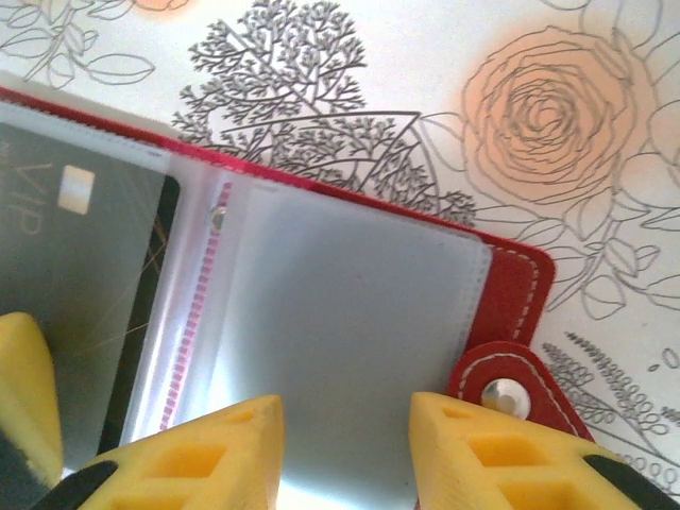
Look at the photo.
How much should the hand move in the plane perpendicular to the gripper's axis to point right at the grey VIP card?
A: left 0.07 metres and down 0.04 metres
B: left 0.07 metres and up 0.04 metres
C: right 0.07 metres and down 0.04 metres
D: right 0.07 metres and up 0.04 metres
B
